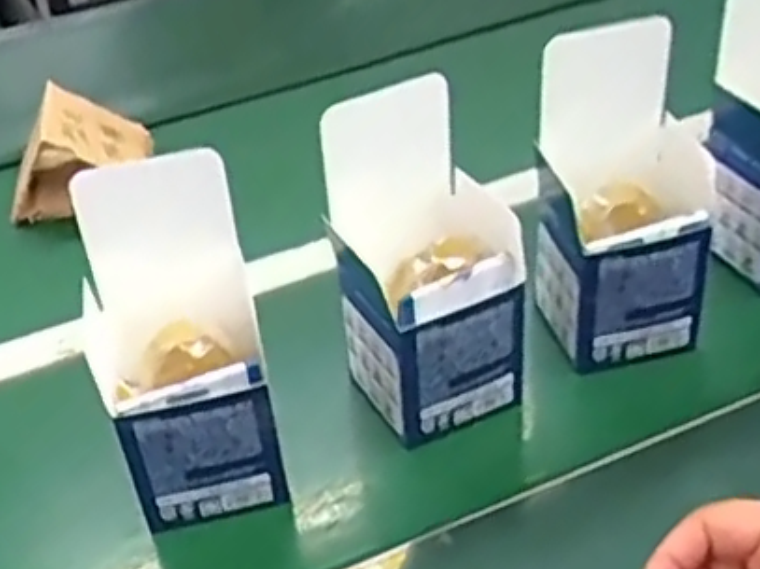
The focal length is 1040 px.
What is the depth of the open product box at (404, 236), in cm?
58.2
